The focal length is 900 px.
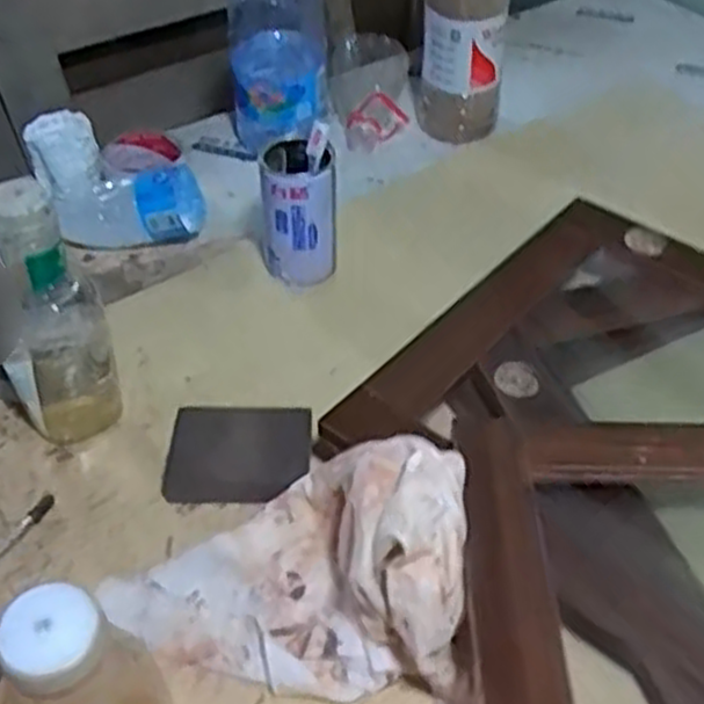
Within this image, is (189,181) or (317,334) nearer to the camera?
(317,334)

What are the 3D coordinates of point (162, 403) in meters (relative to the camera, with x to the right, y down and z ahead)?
(-0.145, 0.039, 0.700)

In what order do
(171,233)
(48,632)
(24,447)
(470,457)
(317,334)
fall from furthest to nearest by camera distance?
(171,233)
(317,334)
(24,447)
(470,457)
(48,632)

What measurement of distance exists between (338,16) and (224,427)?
940 millimetres

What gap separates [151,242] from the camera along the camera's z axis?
2.823 feet

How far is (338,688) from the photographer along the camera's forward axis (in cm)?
54.7

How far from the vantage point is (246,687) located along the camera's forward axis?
0.550m

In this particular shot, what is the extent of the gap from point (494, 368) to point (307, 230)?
0.652ft

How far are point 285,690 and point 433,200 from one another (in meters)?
0.492

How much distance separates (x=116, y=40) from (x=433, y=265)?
2.188 feet

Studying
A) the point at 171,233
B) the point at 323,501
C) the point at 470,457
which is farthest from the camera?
the point at 171,233

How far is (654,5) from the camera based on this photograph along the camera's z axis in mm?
1257

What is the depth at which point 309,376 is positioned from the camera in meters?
0.745

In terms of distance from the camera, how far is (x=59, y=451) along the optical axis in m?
0.679

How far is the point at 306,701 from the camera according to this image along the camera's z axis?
21.45 inches

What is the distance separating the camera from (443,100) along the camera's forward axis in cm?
99.8

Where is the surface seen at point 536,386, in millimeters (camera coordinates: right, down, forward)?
(138, 26, 675)

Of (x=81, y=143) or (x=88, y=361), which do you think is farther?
(x=81, y=143)

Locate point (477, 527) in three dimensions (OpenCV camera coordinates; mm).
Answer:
(72, 101, 525)

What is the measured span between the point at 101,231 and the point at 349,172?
10.88 inches

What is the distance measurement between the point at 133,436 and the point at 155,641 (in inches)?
6.82

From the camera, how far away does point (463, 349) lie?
68.7cm

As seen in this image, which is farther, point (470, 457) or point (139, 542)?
point (139, 542)
